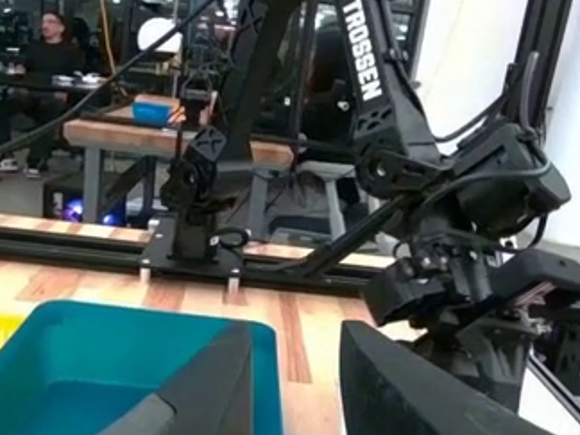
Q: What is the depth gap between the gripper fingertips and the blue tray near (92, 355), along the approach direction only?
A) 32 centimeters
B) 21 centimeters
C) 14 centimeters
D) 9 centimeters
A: A
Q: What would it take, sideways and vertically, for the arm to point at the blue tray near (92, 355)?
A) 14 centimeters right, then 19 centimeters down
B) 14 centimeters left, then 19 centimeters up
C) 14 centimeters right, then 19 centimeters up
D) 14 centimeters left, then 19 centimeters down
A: D
